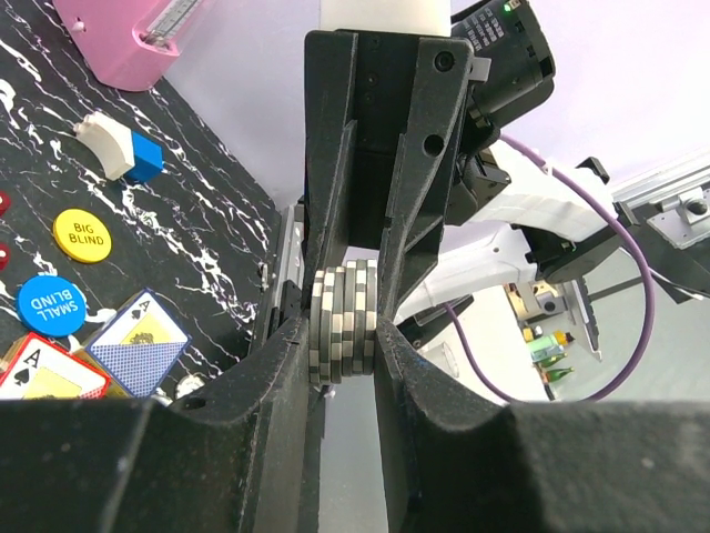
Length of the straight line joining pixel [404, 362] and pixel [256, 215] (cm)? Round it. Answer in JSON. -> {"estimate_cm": 62}
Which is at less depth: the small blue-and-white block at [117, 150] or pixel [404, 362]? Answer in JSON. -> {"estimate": "pixel [404, 362]"}
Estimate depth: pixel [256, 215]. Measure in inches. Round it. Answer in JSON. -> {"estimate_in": 27}
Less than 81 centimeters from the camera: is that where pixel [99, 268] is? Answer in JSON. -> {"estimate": true}
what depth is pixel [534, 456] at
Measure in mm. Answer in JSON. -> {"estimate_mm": 31}
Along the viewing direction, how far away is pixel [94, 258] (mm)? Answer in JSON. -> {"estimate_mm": 380}
